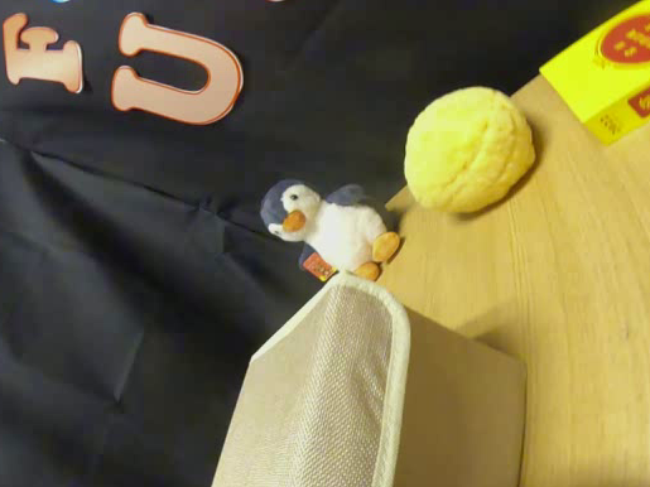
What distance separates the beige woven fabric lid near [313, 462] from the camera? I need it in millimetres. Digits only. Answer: 168
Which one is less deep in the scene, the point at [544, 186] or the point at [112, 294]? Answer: point at [544, 186]
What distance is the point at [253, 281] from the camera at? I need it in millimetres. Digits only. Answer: 1084
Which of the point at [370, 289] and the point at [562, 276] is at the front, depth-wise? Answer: point at [370, 289]
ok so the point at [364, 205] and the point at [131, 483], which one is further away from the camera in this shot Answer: point at [131, 483]
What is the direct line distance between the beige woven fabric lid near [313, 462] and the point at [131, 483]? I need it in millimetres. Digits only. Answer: 915
